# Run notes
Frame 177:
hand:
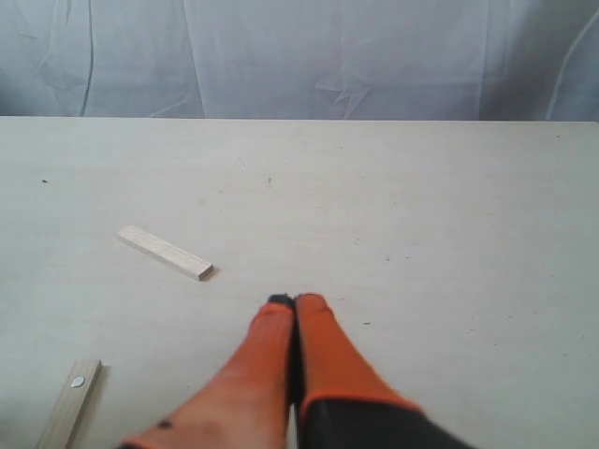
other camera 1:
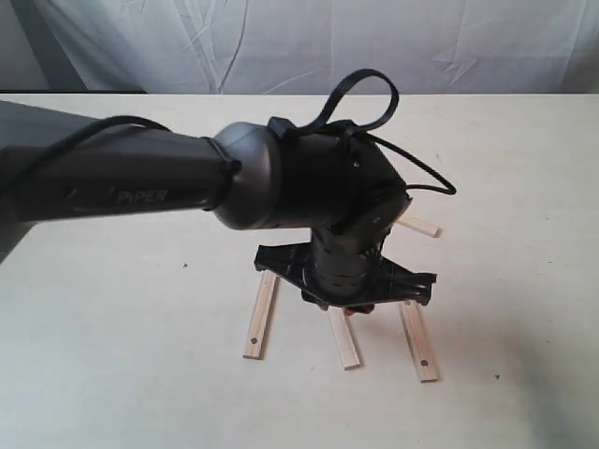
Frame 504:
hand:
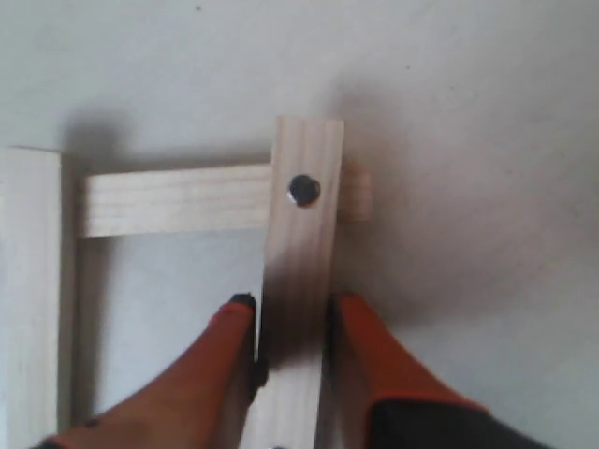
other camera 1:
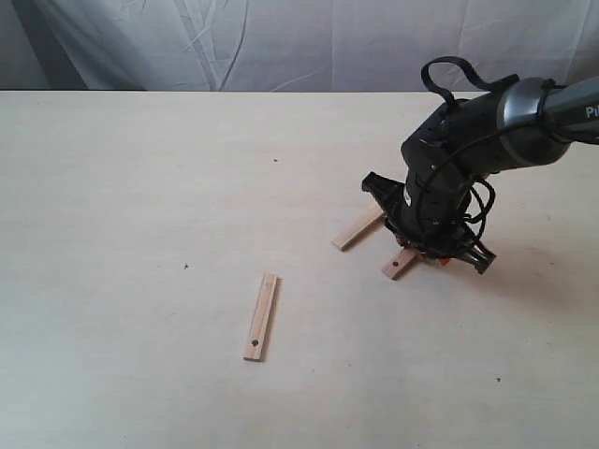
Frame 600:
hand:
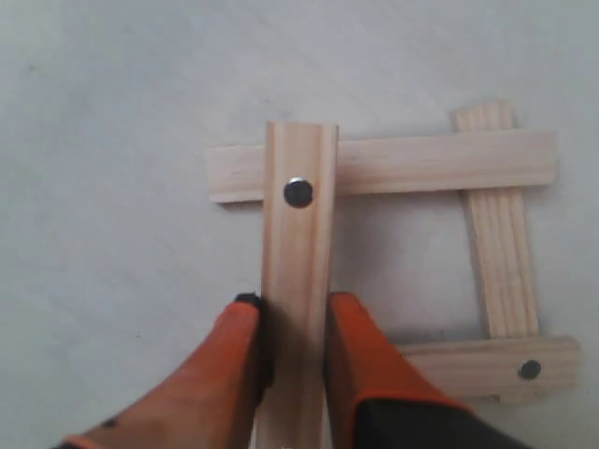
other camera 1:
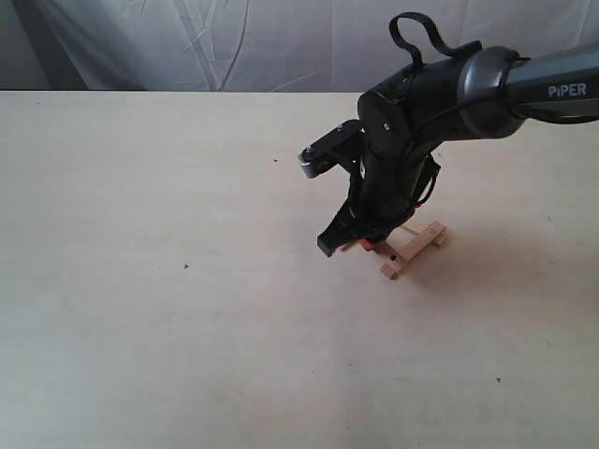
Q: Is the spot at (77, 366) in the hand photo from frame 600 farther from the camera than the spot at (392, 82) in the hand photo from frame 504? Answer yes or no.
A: Yes
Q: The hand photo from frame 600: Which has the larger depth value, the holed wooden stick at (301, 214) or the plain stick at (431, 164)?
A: The plain stick
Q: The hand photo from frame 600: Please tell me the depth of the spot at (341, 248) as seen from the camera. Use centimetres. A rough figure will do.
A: 16 cm
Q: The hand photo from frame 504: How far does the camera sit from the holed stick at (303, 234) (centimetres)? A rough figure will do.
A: 11 cm
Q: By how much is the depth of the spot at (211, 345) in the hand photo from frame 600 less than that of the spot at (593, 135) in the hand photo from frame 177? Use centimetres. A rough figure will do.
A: 52 cm
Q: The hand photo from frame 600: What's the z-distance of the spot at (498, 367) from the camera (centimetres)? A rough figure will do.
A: 16 cm
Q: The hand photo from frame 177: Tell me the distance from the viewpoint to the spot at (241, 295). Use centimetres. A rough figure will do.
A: 38 cm
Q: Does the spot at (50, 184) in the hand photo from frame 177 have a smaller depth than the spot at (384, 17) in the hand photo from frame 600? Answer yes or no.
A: No
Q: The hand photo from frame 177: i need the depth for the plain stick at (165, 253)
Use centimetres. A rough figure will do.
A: 41 cm
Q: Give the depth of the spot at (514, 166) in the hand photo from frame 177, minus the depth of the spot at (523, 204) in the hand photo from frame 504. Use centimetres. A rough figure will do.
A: 42 cm
